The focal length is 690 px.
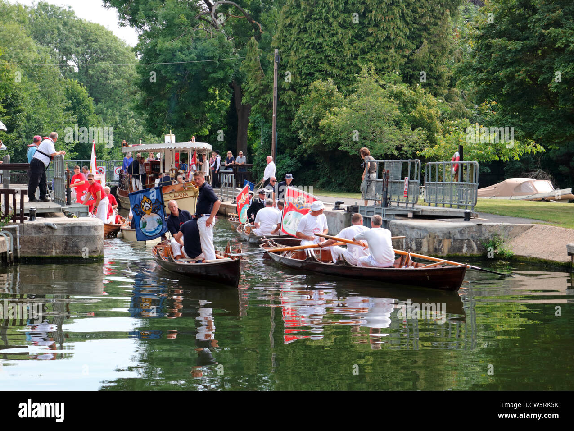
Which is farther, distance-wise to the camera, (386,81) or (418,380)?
(386,81)

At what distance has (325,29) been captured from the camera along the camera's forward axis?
3590 centimetres

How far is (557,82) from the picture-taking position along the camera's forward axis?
20045 mm

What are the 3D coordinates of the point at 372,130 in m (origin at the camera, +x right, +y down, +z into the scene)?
(3.96, -3.93, 31.85)

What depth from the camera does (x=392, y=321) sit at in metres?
10.1

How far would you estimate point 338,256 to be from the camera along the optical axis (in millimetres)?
14388

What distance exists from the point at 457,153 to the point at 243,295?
11936mm

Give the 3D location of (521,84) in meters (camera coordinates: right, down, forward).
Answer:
(7.40, -4.13, 21.69)

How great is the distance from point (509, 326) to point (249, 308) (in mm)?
3990

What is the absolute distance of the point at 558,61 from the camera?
65.9ft

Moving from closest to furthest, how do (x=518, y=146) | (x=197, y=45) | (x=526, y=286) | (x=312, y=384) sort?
(x=312, y=384) → (x=526, y=286) → (x=518, y=146) → (x=197, y=45)

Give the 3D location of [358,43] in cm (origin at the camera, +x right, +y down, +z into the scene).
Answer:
(370, -888, 3555)

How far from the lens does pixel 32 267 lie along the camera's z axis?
14809 millimetres

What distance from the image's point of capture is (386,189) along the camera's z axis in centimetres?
1962

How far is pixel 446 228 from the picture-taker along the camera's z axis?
16897 mm

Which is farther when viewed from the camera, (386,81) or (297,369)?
(386,81)

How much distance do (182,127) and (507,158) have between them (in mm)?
21233

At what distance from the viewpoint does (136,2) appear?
47.3m

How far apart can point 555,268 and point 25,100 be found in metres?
41.9

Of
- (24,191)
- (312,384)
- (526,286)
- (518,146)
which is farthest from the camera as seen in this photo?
(518,146)

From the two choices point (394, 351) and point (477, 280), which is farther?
point (477, 280)

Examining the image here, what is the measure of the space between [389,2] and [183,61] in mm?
13604

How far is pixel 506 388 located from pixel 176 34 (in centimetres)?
3983
